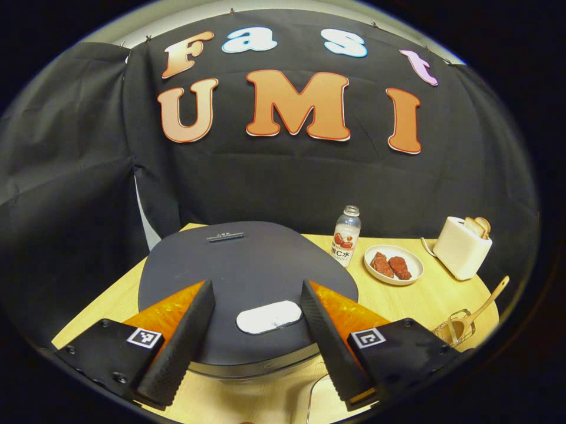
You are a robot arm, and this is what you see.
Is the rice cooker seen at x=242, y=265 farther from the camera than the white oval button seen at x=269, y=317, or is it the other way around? the rice cooker
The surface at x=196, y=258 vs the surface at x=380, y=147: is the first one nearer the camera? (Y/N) Y
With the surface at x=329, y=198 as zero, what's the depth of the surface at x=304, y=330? -57.3cm
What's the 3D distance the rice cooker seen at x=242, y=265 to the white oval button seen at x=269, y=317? 7.5cm
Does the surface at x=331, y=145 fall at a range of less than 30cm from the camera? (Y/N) N
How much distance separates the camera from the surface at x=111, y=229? 61.7cm
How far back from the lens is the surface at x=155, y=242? 92.6cm
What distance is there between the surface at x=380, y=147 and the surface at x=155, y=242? 126.0cm
